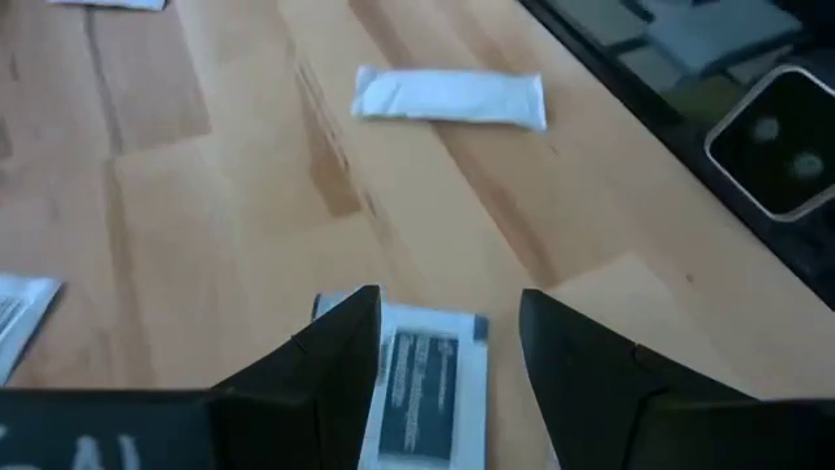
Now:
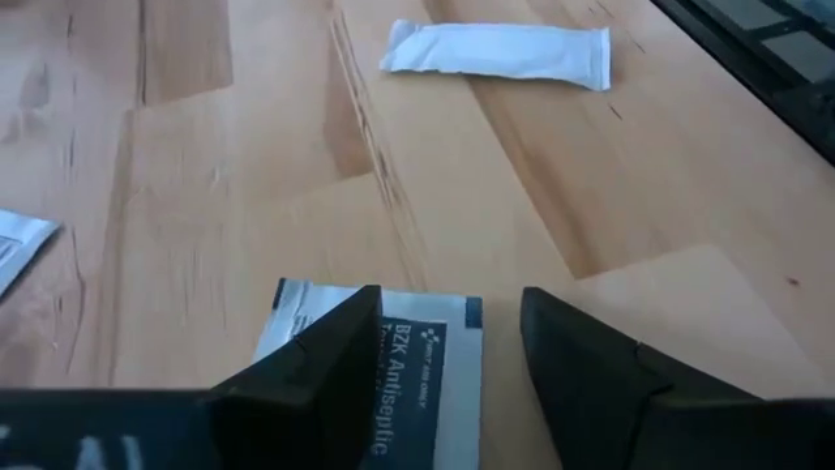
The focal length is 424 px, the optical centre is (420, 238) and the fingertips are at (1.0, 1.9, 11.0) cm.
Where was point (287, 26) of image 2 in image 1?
[254, 71]
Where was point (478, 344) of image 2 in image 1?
[484, 354]
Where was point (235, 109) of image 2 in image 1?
[219, 154]
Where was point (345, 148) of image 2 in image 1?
[332, 188]
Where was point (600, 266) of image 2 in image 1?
[557, 279]
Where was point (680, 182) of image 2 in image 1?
[606, 205]
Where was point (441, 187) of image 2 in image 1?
[424, 221]
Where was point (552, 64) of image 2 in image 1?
[501, 108]
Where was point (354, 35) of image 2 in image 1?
[322, 81]
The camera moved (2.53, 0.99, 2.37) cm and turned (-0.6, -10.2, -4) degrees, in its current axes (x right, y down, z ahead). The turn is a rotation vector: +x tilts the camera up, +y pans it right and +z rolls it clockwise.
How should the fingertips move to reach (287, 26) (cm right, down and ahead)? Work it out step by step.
In image 1: (254, 71)
Lens distortion: small
With the camera's turn undone = (254, 71) rotated by (0.6, 10.2, 4) degrees = (347, 66)
Disparity in x = 347 - 287 = 60 px
Pixels from centre = 347 - 420 = -73 px
Depth = (focal length * move right - pixels from centre * move ahead) / disparity = (424 * 2.53 - (-73) * 2.37) / 60 = (1072.72 - (-173.01)) / 60 = 1245.73 / 60 = 20.8 cm
Right of the camera ≈ -6.6 cm
Down from the camera ≈ -10.6 cm
Offset = (right, down, depth) - fingertips = (-6.6, -10.6, 20.8) - (1.0, 1.9, 11.0) = (-7.6, -12.5, 9.8) cm
Between the fingers? no
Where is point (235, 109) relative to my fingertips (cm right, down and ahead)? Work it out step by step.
In image 1: (219, 154)
Lens distortion: small
With the camera's turn undone = (219, 154) rotated by (0.6, 10.2, 4) degrees = (311, 144)
Disparity in x = 311 - 235 = 76 px
Pixels from centre = 311 - 420 = -109 px
Depth = (focal length * move right - pixels from centre * move ahead) / disparity = (424 * 2.53 - (-109) * 2.37) / 76 = (1072.72 - (-258.33)) / 76 = 1331.05 / 76 = 17.5 cm
Right of the camera = (x - centre x) * depth / focal length = (235 - 420) * 17.5 / 424 = -7.6 cm
Down from the camera = (y - centre y) * depth / focal length = (109 - 238) * 17.5 / 424 = -5.3 cm
Offset = (right, down, depth) - fingertips = (-7.6, -5.3, 17.5) - (1.0, 1.9, 11.0) = (-8.6, -7.2, 6.5) cm
Between the fingers? no
